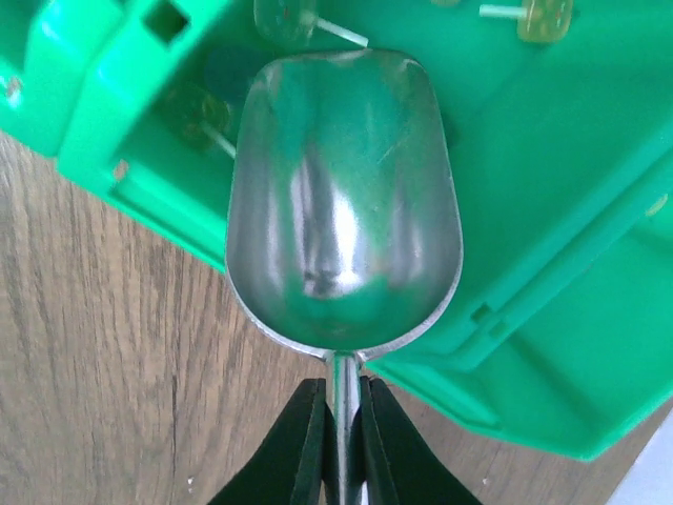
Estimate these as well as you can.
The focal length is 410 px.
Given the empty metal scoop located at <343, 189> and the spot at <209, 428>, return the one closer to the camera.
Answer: the empty metal scoop located at <343, 189>
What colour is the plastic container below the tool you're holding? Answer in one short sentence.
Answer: The plastic container is green.
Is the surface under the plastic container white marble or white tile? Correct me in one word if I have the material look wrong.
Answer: Wood
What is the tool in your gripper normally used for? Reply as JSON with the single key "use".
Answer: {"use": "scooping up and transferring loose items or material"}
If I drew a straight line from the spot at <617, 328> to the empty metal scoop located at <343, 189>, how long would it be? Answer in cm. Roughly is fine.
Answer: 17 cm
